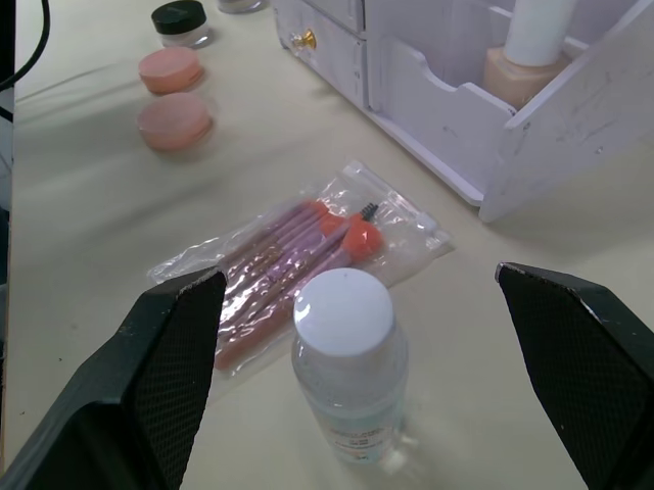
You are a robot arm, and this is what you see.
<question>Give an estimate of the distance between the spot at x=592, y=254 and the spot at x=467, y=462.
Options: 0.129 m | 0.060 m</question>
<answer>0.129 m</answer>
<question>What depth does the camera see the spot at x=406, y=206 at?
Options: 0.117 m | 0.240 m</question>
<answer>0.240 m</answer>
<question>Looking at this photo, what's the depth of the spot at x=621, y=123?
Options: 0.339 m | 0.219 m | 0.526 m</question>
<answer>0.219 m</answer>
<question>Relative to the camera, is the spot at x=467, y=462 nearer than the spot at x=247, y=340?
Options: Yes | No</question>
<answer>Yes</answer>
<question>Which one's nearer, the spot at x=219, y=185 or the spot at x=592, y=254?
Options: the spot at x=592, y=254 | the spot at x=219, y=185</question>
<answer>the spot at x=592, y=254</answer>
